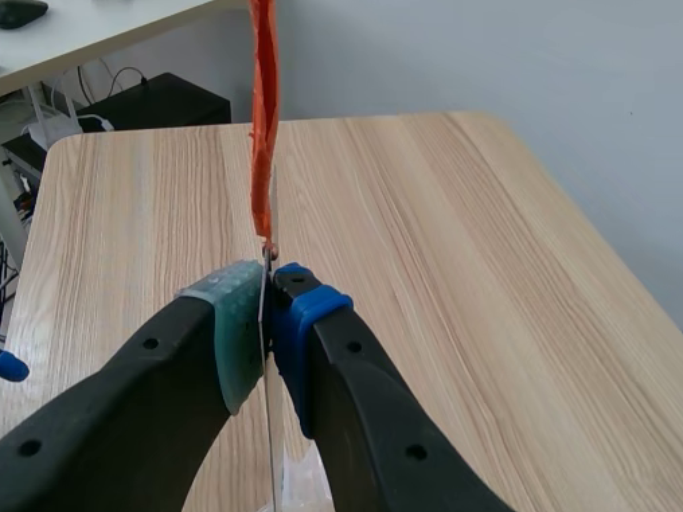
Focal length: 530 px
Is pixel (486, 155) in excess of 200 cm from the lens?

Nope

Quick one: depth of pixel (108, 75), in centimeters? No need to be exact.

Roughly 128 cm

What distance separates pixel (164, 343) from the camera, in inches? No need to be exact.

Roughly 3 in

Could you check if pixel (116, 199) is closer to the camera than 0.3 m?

Nope

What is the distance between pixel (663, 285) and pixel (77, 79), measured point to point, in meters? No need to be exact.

Roughly 1.39 m

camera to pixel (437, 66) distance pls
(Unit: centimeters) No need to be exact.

Roughly 106 cm

